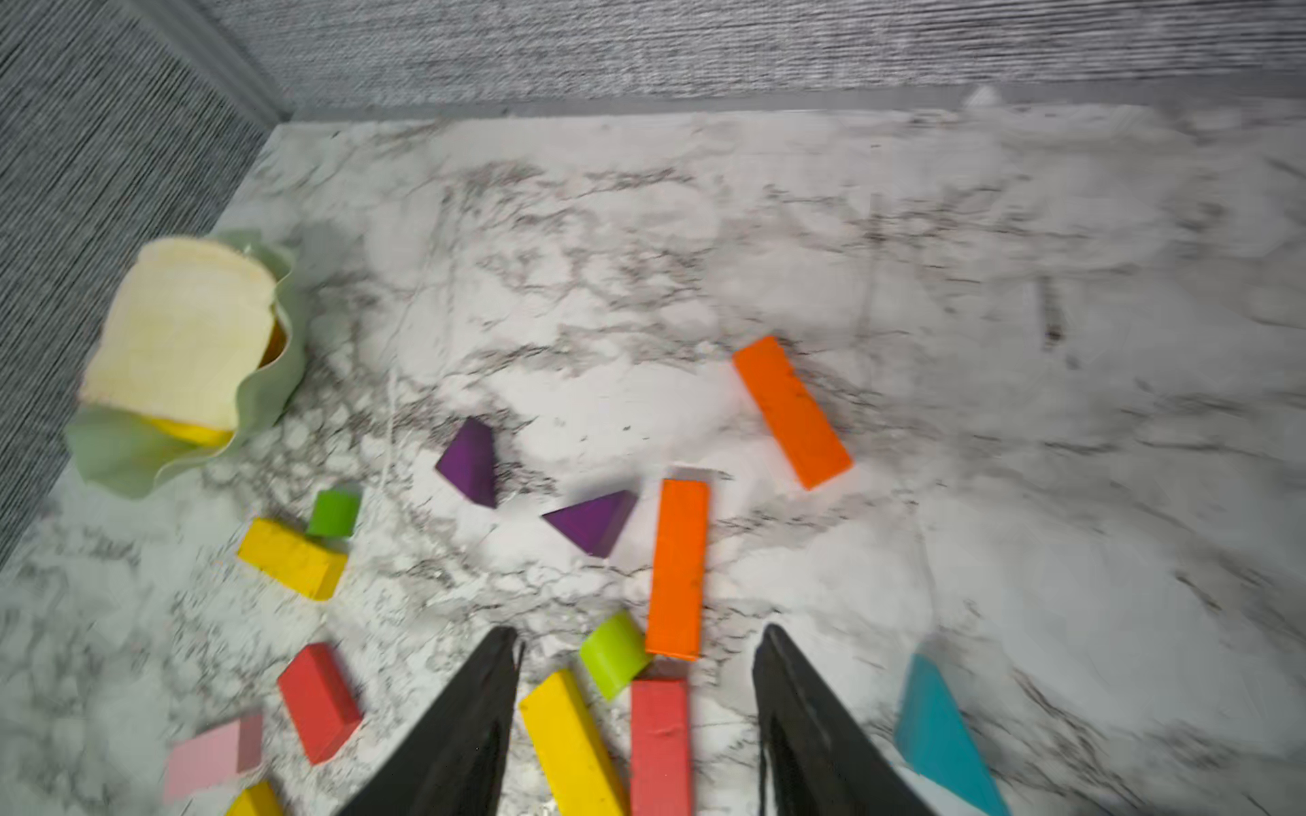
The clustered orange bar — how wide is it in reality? 3.0 cm
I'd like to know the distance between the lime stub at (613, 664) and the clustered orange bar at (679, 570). 5.8 cm
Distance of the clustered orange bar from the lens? 26.0 cm
